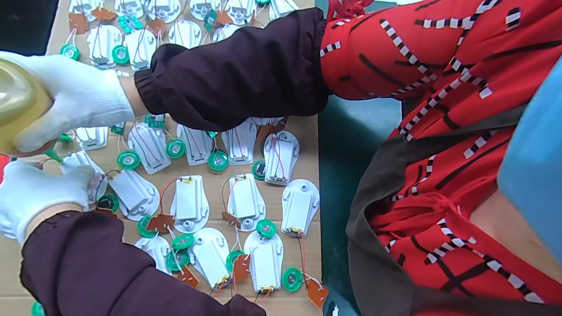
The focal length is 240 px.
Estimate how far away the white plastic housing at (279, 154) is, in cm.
35.4
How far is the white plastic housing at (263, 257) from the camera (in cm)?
32.5
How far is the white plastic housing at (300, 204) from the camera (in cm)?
34.3
